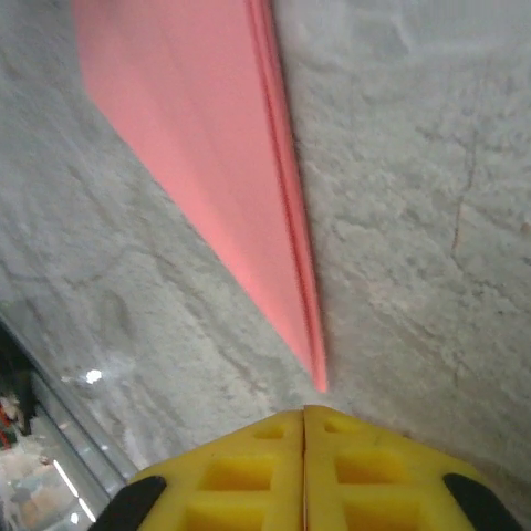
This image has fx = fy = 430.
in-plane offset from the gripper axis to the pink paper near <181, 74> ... Left 1.2 inches and up 2.7 inches
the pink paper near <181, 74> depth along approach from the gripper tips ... 1.7 inches
